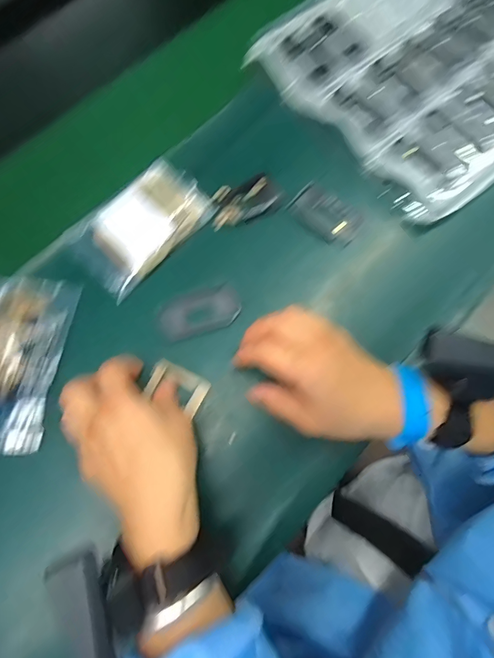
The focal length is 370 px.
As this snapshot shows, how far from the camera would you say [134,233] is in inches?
14.31

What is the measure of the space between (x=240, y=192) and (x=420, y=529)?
38.1cm

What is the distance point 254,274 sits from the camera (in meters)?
0.382

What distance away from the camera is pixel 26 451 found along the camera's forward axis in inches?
12.42

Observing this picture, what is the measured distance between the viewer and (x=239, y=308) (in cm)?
37.2

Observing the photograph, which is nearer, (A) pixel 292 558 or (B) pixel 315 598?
(B) pixel 315 598

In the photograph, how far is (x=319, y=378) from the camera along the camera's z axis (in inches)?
11.15

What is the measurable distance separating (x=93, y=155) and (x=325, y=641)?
1.804 feet

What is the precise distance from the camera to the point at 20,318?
1.120 ft

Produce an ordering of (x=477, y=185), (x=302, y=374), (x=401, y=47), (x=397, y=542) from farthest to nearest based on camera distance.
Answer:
1. (x=401, y=47)
2. (x=477, y=185)
3. (x=397, y=542)
4. (x=302, y=374)

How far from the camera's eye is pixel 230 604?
0.267 meters

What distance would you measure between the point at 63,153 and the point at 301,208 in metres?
0.265

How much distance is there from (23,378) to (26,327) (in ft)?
0.154

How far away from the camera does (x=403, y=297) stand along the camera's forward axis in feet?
1.225

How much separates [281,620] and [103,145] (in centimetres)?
55.3

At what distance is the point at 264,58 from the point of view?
1.401ft

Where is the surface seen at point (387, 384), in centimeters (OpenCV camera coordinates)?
(11.1, 4.4, 29.3)

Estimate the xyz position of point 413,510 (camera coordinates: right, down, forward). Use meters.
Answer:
(0.167, 0.182, 0.374)

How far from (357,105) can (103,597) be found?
0.499 m

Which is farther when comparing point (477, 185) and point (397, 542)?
point (477, 185)

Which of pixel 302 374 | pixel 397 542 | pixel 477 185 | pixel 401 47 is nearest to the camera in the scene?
pixel 302 374

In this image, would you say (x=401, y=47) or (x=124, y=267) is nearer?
(x=124, y=267)

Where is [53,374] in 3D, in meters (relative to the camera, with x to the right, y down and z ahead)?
(-0.174, 0.041, 0.334)
